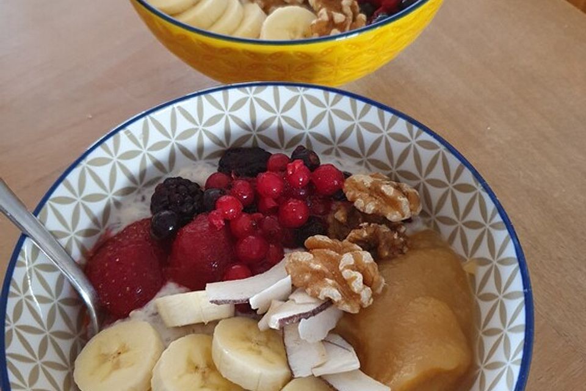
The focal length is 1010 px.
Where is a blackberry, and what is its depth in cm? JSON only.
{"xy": [244, 161], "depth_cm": 34.0}
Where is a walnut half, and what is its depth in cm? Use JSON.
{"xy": [335, 273], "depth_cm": 30.6}
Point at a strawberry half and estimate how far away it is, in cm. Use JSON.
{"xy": [127, 269], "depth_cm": 31.6}
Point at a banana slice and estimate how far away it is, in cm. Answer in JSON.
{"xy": [191, 308], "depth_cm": 30.2}
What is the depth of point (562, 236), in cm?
33.9
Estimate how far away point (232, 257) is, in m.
0.323
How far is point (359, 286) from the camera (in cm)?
29.7
